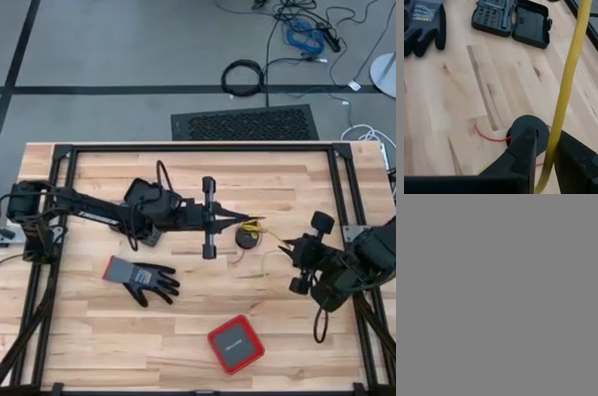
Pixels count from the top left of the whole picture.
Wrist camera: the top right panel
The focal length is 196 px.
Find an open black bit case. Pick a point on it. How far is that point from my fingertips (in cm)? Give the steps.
Where the fingertips would meet: at (545, 135), depth ≈ 10.9 cm
Open black bit case: at (510, 16), depth ≈ 47.3 cm
Ahead = object depth - fingertip depth = 47.3 - 10.9 = 36.4 cm
Right of the fingertips ≈ -4.8 cm
Down from the fingertips ≈ -22.6 cm
Straight-line distance = √(ahead² + right² + down²) = √(36.4² + (-4.8)² + (-22.6)²) = 43.1 cm
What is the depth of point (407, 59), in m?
0.343
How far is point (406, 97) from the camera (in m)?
0.309
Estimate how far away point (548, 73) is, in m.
0.442
